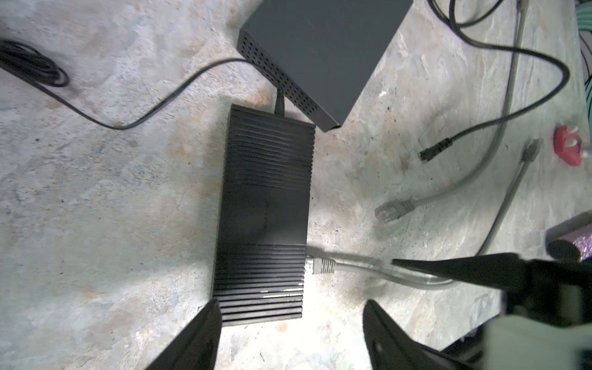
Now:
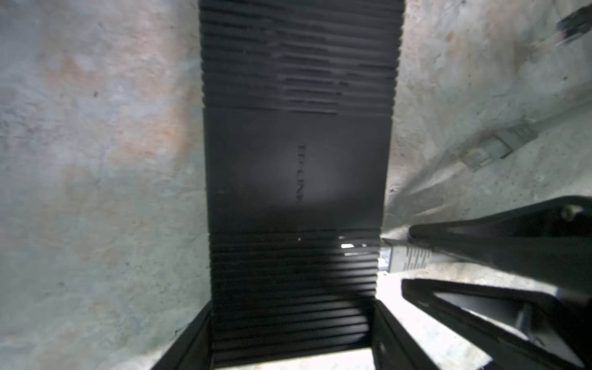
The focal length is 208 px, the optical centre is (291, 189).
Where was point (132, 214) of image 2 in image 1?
[191, 226]
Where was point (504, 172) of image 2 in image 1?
[404, 227]
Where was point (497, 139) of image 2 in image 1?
[393, 207]
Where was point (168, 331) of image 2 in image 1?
[193, 306]
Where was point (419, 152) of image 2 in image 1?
[352, 210]
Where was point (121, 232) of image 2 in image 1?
[182, 236]
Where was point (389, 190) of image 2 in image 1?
[335, 230]
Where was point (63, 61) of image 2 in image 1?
[179, 147]
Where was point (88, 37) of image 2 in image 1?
[192, 138]
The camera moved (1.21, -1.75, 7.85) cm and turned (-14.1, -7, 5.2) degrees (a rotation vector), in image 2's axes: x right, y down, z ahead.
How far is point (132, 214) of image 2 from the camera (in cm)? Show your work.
Match in image 1: (191, 226)
Lens distortion: small
Corrected for the turn = (191, 226) rotated by (14.1, 7, -5.2) degrees = (223, 181)
Shift in x = 223 − 132 = 91 px
Pixels from centre = 223 − 291 = -68 px
Depth = (focal length × move right − pixels from centre × move ahead) / shift = (208 × 1.21 − (-68) × 7.85) / 91 = (251.68 − (-533.8)) / 91 = 785.48 / 91 = 8.6 cm
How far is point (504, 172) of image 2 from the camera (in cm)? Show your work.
Match in image 1: (404, 227)
Lens distortion: small
Corrected for the turn = (404, 227) rotated by (14.1, 7, -5.2) degrees = (439, 164)
Shift in x = 439 − 504 = -65 px
Pixels from centre = 439 − 291 = 148 px
Depth = (focal length × move right − pixels from centre × move ahead) / shift = (208 × 1.21 − 148 × 7.85) / (-65) = (251.68 − 1161.8) / (-65) = -910.12 / (-65) = 14.0 cm
